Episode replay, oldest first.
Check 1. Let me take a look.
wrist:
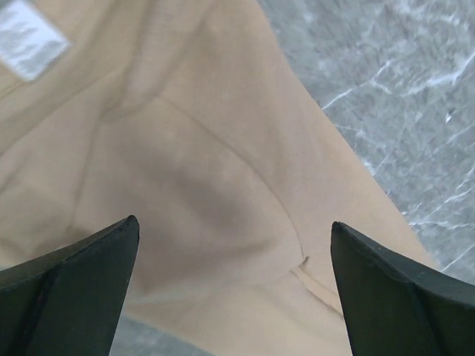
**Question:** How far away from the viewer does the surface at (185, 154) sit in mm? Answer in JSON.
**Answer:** {"answer_mm": 239}

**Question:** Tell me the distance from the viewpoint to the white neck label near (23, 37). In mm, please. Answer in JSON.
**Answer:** {"answer_mm": 182}

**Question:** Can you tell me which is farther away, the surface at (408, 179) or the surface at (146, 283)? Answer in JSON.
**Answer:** {"answer": "surface at (408, 179)"}

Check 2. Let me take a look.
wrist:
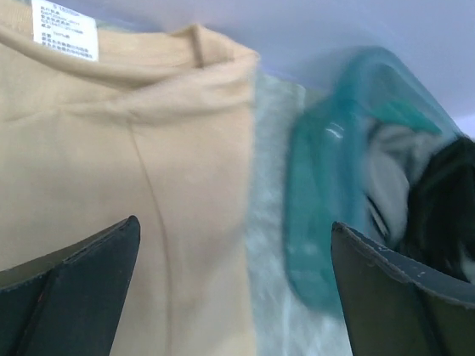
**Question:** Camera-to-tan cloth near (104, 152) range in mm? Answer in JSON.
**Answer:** {"answer_mm": 192}

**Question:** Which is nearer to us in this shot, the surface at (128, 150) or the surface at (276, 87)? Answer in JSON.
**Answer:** {"answer": "surface at (128, 150)"}

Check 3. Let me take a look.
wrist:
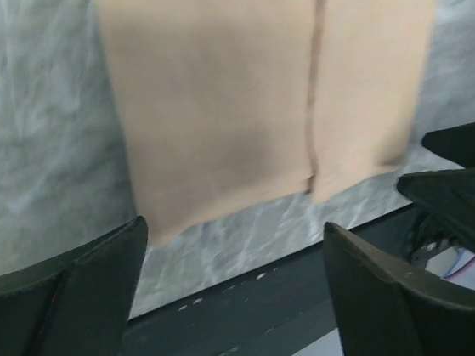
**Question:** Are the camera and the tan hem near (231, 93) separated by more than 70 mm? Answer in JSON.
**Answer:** {"answer": true}

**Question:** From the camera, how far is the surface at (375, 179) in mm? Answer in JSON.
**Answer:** {"answer_mm": 285}

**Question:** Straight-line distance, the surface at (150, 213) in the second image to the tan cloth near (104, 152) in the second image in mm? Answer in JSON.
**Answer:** {"answer_mm": 45}

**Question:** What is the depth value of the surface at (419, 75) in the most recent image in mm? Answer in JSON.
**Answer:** {"answer_mm": 263}

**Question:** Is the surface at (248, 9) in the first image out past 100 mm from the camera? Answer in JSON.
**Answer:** {"answer": true}

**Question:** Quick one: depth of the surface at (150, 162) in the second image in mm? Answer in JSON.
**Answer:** {"answer_mm": 210}

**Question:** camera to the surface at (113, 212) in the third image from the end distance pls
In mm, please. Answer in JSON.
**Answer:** {"answer_mm": 230}

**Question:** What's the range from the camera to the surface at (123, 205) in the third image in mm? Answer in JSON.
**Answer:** {"answer_mm": 176}

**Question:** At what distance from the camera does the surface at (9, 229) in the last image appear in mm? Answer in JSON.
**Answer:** {"answer_mm": 152}

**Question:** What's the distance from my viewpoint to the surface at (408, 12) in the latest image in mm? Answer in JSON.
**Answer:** {"answer_mm": 230}

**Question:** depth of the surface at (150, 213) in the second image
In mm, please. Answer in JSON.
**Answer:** {"answer_mm": 205}

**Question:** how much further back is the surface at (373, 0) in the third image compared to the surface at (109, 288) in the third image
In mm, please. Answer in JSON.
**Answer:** {"answer_mm": 100}

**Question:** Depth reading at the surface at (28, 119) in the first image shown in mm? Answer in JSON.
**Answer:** {"answer_mm": 195}

